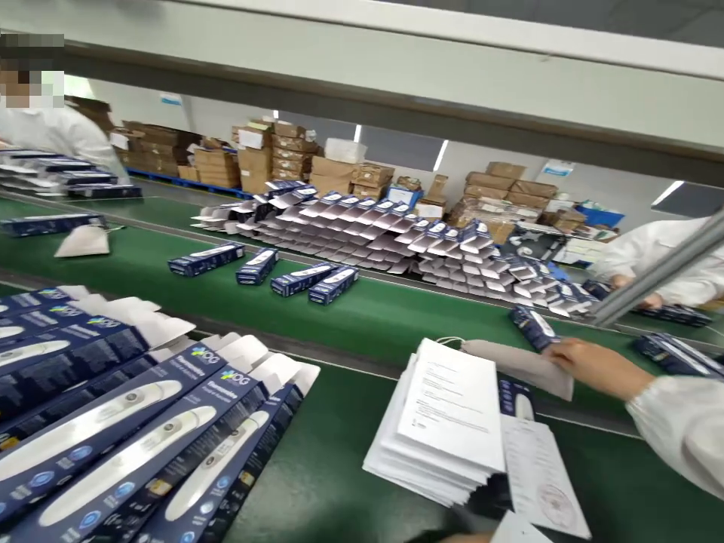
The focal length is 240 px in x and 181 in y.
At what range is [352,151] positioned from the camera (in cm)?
308.7

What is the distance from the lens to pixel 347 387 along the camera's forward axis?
39.6 centimetres

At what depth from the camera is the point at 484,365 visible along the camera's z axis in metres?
0.292

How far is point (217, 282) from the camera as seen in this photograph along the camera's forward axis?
1.998 ft

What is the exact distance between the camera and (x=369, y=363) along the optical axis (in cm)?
41.8

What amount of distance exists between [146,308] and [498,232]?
416.5cm

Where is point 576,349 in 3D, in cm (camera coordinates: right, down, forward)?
(28.3, 13.7, 28.3)

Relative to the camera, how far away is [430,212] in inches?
133.28

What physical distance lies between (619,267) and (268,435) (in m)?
1.266

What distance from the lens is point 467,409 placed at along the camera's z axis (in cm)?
23.6

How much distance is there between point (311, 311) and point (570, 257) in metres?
5.131

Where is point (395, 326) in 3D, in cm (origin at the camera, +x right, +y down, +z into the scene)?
(7.5, 15.5, 49.8)

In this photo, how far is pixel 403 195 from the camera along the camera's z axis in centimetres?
295.1

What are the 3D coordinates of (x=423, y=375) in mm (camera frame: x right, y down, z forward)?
(71, 159, 265)

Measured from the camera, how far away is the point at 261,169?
3.407 metres
